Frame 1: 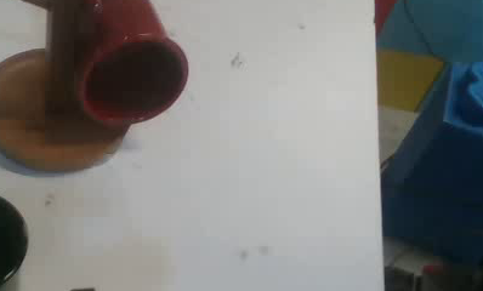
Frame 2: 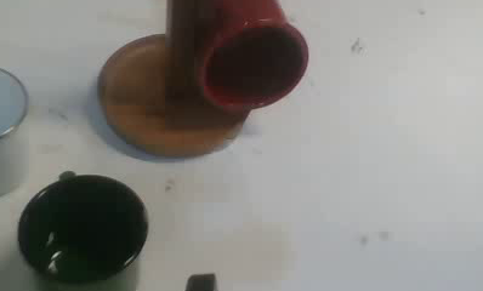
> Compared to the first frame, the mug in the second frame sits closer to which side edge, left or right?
right
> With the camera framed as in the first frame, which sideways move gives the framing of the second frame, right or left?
left
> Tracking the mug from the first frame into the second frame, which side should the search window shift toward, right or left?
right
